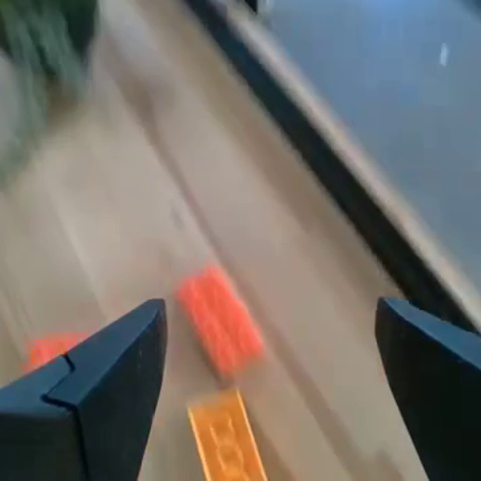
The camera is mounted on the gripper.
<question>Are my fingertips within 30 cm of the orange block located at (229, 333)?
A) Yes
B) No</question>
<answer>A</answer>
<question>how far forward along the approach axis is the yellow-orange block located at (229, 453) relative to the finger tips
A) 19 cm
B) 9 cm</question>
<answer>B</answer>
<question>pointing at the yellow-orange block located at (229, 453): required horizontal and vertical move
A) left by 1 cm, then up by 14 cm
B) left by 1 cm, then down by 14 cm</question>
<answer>B</answer>
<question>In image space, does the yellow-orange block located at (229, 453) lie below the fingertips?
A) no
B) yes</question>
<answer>B</answer>
